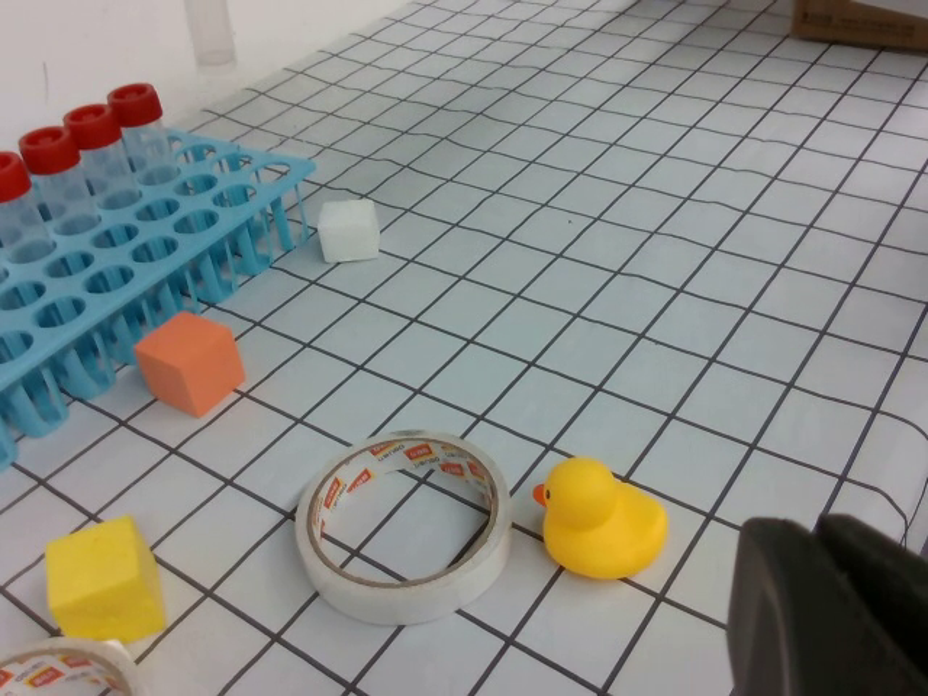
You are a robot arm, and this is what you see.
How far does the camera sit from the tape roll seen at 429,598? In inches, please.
Roughly 13.7 in from the viewpoint.

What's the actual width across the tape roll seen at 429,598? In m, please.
Around 0.090 m, I'd say.

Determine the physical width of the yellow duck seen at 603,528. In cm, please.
It's about 5.4 cm across.

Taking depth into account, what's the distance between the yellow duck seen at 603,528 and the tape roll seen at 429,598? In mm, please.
My estimate is 75 mm.

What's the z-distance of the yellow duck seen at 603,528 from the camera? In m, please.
About 0.358 m.

